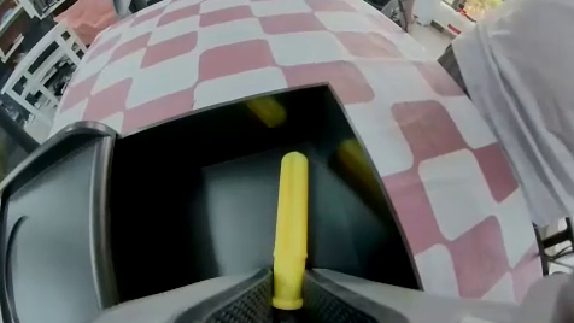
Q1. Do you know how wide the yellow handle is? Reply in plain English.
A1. I'd estimate 1.8 cm.

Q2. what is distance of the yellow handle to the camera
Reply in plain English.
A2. Close to 11.0 cm.

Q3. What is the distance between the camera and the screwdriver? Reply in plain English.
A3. The screwdriver sits about 10.4 cm away.

